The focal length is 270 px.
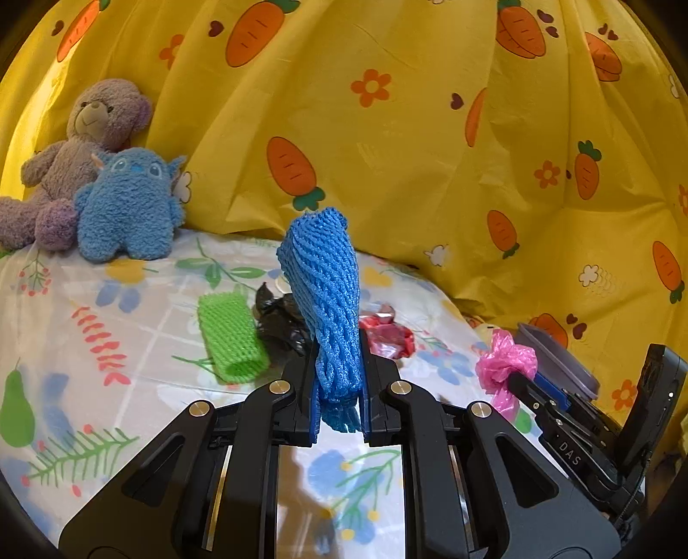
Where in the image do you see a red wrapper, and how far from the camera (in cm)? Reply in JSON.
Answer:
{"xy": [389, 335], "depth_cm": 29.0}

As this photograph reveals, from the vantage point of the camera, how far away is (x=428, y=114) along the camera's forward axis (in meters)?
0.384

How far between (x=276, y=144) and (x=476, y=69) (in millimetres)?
408

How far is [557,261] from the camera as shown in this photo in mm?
570

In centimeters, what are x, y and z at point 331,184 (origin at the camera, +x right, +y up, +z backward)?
(-1.9, 18.0, -50.4)

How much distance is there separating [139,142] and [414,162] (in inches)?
21.83

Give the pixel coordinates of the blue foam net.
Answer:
(328, 301)

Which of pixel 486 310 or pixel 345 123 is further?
pixel 486 310

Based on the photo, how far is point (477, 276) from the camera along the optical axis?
2.232 feet

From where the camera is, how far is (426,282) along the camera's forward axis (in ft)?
1.901

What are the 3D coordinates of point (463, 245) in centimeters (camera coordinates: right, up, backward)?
(31.1, 7.3, -61.2)

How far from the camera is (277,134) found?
0.421 metres

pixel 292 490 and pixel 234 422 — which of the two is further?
pixel 292 490

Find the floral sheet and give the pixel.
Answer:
(86,327)

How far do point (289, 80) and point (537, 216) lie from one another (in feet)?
2.337

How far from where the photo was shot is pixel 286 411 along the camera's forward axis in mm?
68

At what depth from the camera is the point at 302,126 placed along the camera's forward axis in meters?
0.433

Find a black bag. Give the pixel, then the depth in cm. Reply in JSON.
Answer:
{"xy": [280, 320], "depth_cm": 25.1}

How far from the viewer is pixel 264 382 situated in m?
0.236

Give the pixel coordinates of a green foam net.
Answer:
(231,339)

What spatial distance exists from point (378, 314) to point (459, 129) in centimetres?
36.1

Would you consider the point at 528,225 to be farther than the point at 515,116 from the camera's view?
Yes
